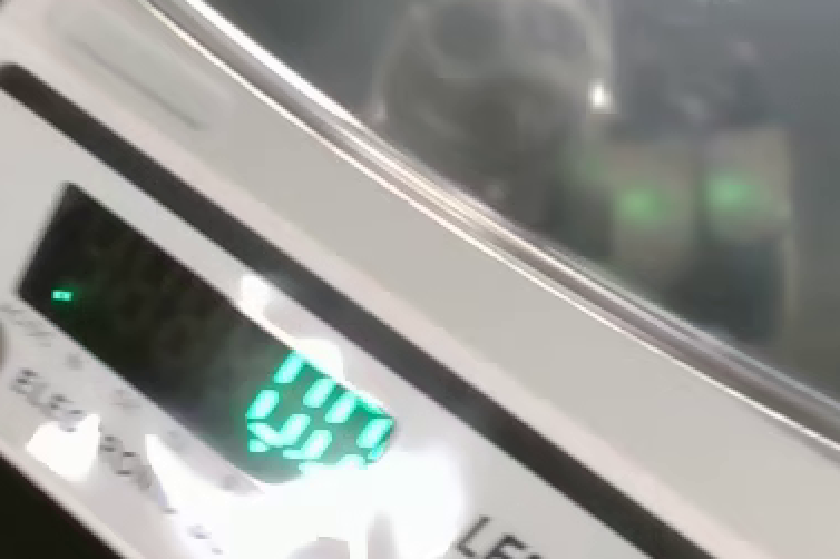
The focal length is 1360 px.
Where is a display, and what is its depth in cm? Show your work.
Pixel: (154, 321)
Edges: (41, 244), (353, 467)
Size in the image = sqrt((353 - 41)^2 + (467 - 244)^2) = 384 px
Actual size ≈ 7.2 cm
Depth = focal length * actual size / size in the image = 1360 * 7.2 / 384 = 25.5 cm
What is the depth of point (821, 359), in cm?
19.4
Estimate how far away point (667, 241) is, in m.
0.204
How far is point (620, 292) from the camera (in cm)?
20.1
